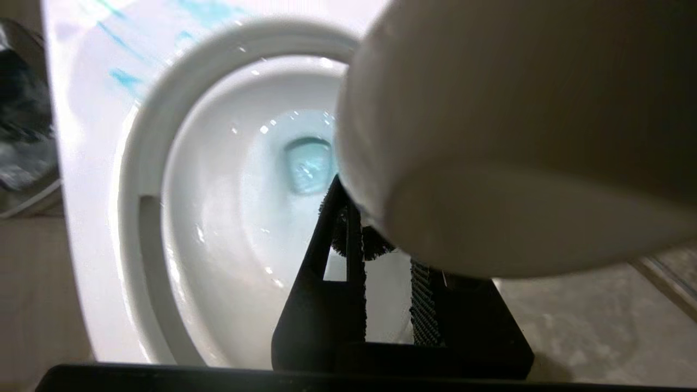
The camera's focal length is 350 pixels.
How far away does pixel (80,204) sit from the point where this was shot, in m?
About 0.294 m.

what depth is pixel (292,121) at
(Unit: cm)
About 45.2 cm.

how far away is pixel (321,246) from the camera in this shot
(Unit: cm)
About 9.5 cm.

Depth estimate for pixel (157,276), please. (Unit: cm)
About 32.8 cm.

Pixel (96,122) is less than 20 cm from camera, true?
No.

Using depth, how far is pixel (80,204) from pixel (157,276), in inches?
About 3.5 in.

